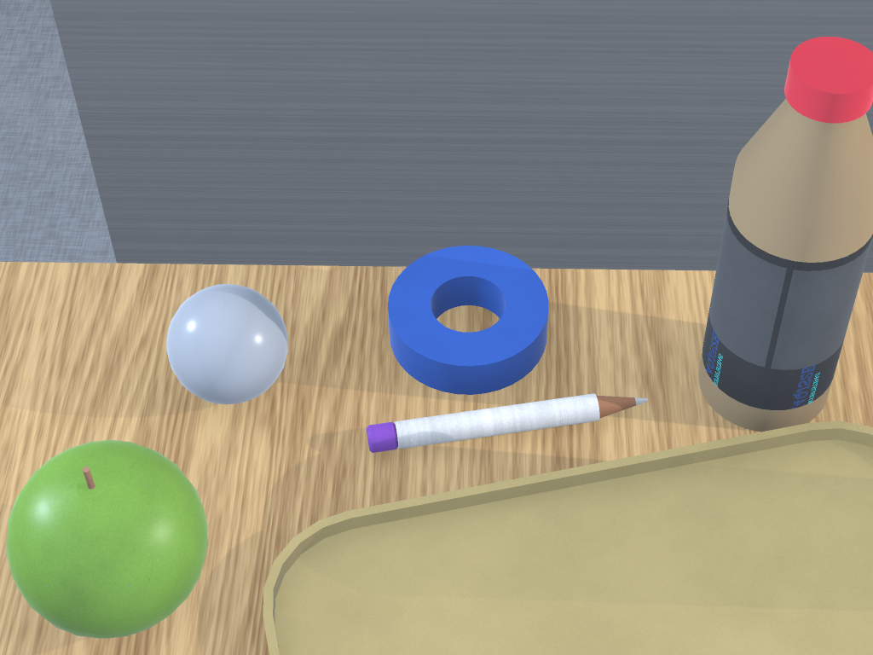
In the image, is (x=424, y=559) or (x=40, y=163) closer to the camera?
(x=424, y=559)

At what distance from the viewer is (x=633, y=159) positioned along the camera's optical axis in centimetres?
105.9

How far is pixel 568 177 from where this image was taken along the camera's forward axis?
3.521 feet

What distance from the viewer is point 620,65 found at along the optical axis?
99.6 centimetres

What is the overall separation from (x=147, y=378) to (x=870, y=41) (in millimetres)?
545

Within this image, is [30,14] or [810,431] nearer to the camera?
[810,431]

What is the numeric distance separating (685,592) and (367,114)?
532 millimetres

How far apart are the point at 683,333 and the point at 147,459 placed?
244mm

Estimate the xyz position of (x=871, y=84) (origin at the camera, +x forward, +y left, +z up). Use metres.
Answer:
(0.516, -0.145, 0.081)

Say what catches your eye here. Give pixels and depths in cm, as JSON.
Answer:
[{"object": "marker", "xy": [494, 421], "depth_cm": 62.9}]

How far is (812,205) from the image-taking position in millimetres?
542

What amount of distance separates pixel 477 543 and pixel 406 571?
30mm

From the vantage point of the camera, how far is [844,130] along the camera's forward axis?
53.0 cm

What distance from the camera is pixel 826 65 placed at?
52.3cm

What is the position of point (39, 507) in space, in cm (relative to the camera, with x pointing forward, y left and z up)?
(54.2, 13.9, -6.3)

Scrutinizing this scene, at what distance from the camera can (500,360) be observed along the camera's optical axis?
0.638 m

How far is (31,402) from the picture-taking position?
2.141ft

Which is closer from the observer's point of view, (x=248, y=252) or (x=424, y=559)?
(x=424, y=559)
